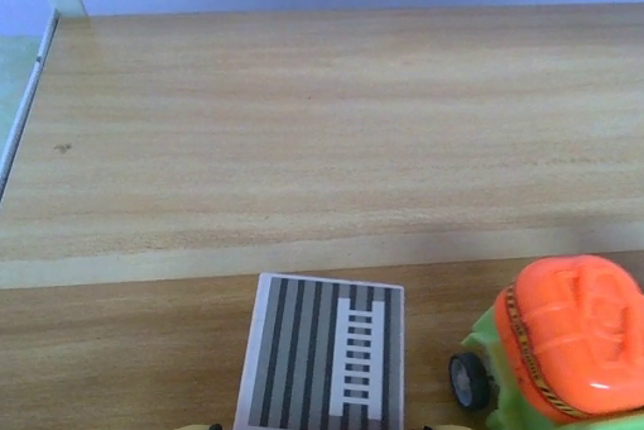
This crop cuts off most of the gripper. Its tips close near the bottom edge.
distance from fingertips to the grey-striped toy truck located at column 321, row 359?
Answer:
0.019 m
